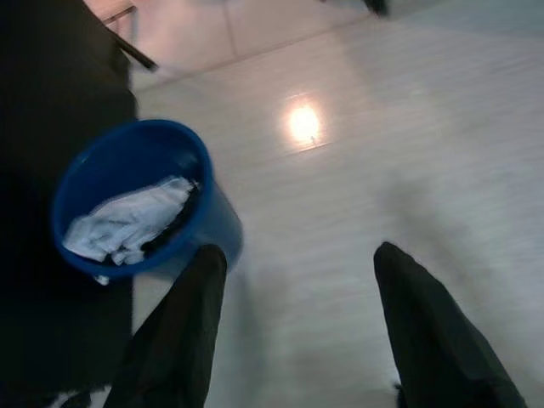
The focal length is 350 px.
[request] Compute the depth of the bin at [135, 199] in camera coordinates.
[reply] 61 centimeters
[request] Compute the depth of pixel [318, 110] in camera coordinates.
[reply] 89 centimeters
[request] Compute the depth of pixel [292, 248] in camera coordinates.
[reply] 76 centimeters
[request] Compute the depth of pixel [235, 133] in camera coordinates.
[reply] 91 centimeters
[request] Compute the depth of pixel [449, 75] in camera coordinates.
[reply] 87 centimeters
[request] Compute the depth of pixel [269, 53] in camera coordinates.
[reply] 101 centimeters
